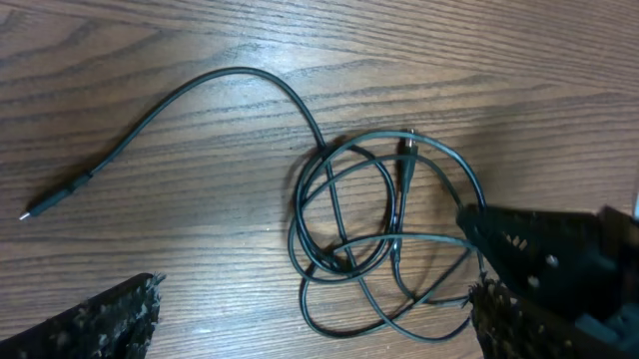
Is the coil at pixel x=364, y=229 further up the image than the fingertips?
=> yes
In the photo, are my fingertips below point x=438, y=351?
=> no
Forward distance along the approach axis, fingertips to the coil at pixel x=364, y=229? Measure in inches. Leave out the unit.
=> 5.7
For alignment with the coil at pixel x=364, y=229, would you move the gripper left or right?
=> right
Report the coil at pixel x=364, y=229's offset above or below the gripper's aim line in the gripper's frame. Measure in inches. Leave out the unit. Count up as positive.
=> -3.1
